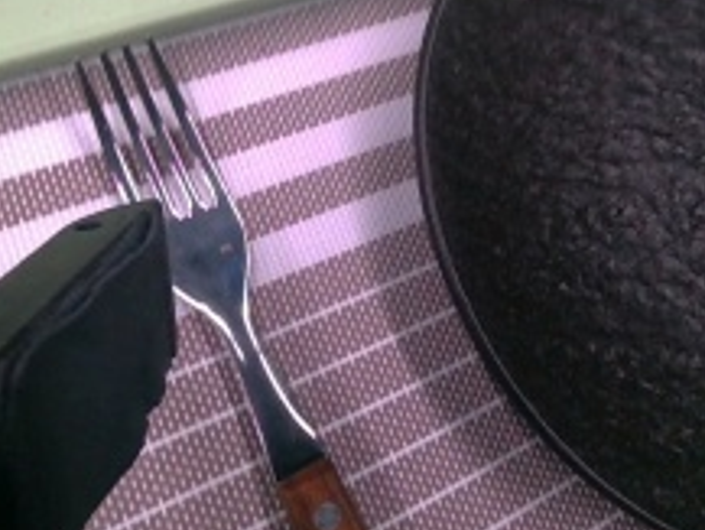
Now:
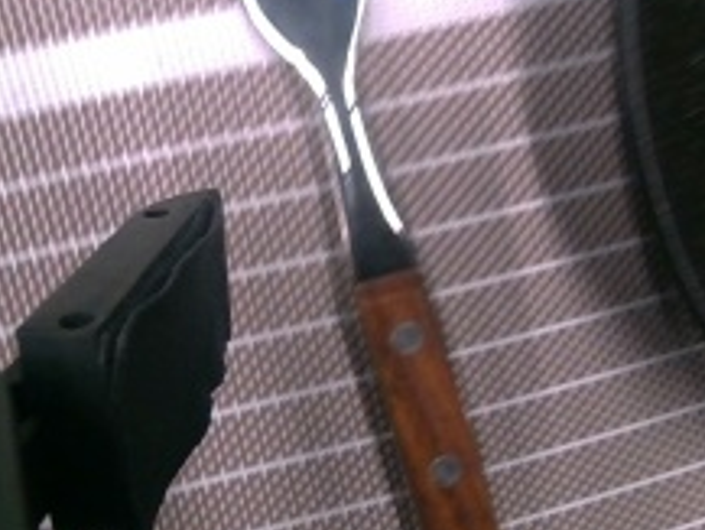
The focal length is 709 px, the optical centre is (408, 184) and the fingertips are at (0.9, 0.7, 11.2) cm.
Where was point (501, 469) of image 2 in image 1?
out of view
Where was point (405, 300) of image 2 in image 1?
[320, 485]
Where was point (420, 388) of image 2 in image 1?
out of view
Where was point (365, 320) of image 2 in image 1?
[290, 512]
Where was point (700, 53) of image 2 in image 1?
[499, 245]
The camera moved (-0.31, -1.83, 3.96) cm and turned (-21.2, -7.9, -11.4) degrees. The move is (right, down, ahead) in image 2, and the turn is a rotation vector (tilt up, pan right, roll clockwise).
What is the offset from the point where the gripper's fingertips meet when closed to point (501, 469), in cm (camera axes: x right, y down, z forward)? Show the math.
In image 1: out of view, so can't triangulate
Depth ≈ 14.5 cm
Right of the camera = (x - centre x) · depth / focal length = (501 - 408) · 14.5 / 709 = 1.9 cm
Down from the camera = (y - centre y) · depth / focal length = (469 - 184) · 14.5 / 709 = 5.8 cm
From the fingertips = (right, down, depth) - fingertips = (1.9, 5.8, 14.5) - (0.9, 0.7, 11.2) = (1.0, 5.1, 3.3) cm
Would closing now pinch that exact spot? no
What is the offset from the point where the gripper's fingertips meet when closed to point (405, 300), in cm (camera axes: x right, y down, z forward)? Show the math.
In image 1: (320, 485)
Lens distortion: small
With the camera's turn undone = (320, 485) rotated by (21.2, 7.9, 11.4) degrees = (394, 194)
Parallax in y = 194 - 300 = -106 px
Pixels from centre = 194 - 184 = 10 px
Depth = (focal length · move down - pixels from centre · move ahead) / parallax = (709 · (-1.83) - 10 · 3.96) / (-106) = (-1297.47 - 39.6) / (-106) = -1337.07 / (-106) = 12.6 cm
Right of the camera = (x - centre x) · depth / focal length = (405 - 408) · 12.6 / 709 = -0.1 cm
Down from the camera = (y - centre y) · depth / focal length = (300 - 184) · 12.6 / 709 = 2.1 cm
From the fingertips = (right, down, depth) - fingertips = (-0.1, 2.1, 12.6) - (0.9, 0.7, 11.2) = (-1.0, 1.4, 1.4) cm
Would closing now pinch that exact spot? maybe
